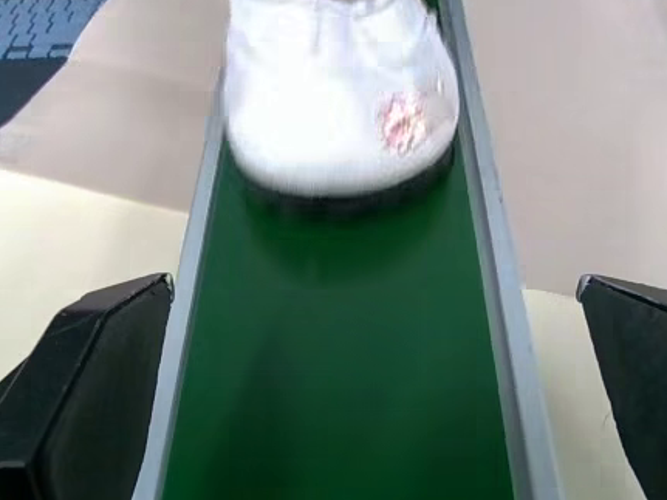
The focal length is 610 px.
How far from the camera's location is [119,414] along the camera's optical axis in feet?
0.254

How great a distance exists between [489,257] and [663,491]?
88 mm

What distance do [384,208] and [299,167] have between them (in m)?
0.028

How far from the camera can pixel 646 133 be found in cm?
29.1

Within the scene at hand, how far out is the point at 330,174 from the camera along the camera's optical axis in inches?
6.36

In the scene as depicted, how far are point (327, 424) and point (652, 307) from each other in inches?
2.85

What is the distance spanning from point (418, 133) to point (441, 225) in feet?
0.086

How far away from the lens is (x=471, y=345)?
5.69 inches

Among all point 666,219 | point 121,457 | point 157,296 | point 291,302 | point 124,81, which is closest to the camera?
point 121,457

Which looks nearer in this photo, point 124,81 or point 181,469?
point 181,469

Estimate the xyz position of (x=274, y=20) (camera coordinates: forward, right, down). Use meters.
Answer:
(0.163, -0.016, -0.062)

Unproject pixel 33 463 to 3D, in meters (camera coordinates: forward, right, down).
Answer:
(0.058, -0.029, 0.021)

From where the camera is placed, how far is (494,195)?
6.93 inches

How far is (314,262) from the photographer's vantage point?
6.36 inches

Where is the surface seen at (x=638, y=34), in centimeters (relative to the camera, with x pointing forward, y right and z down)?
(34.2, 17.1, -12.1)

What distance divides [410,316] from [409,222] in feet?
0.103

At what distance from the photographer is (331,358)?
5.61 inches

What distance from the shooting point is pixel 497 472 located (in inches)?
4.90

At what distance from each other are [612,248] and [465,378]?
140 mm

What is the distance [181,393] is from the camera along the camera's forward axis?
13.7cm

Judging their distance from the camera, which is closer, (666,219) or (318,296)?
(318,296)

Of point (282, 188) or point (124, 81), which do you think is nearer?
point (282, 188)

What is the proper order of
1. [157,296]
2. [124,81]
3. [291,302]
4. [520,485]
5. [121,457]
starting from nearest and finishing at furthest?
[121,457] < [157,296] < [520,485] < [291,302] < [124,81]
